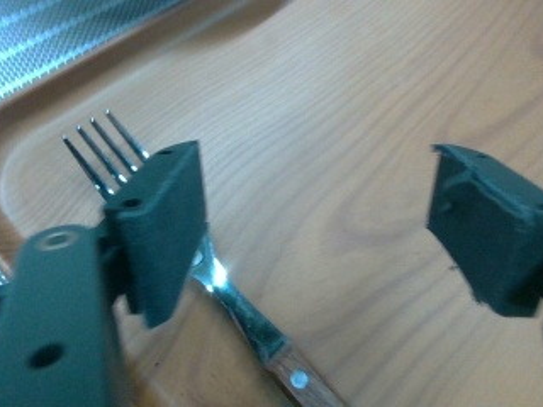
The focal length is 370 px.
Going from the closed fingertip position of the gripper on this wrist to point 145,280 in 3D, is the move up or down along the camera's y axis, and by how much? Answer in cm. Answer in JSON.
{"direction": "down", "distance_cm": 2.2}

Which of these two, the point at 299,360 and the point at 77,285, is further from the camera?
the point at 299,360

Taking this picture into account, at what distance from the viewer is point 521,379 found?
155 mm

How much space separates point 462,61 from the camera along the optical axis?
190 millimetres

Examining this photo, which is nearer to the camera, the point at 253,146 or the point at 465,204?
the point at 465,204

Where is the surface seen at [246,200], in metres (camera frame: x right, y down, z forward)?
(-0.010, -0.001, 0.151)

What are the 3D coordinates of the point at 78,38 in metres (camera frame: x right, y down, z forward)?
(-0.080, -0.069, 0.157)

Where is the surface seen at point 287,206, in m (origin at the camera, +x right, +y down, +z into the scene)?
(0.007, 0.001, 0.154)

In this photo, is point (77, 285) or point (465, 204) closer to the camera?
point (77, 285)

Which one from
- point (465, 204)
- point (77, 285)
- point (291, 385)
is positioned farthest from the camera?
point (291, 385)

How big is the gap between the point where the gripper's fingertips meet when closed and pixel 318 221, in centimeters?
4.9

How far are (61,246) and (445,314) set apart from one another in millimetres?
147

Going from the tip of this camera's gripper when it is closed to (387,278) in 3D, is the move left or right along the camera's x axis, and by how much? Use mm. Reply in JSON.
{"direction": "right", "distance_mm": 38}

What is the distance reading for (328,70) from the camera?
0.568 feet

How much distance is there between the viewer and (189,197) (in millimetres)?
99

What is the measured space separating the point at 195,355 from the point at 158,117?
0.093m

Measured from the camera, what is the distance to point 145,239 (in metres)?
0.079

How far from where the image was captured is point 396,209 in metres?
0.162

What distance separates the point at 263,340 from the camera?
0.136 metres

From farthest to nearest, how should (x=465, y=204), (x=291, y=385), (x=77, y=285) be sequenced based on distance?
(x=291, y=385) → (x=465, y=204) → (x=77, y=285)

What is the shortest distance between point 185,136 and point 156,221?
0.080 meters

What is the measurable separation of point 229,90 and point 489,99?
5.37 inches

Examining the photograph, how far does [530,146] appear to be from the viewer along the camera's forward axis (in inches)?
7.31

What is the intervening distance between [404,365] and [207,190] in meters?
0.107

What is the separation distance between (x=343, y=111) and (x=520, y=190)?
102 mm

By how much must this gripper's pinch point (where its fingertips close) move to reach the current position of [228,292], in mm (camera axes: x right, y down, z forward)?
(-27, 38, 33)

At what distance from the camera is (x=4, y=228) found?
0.431 feet
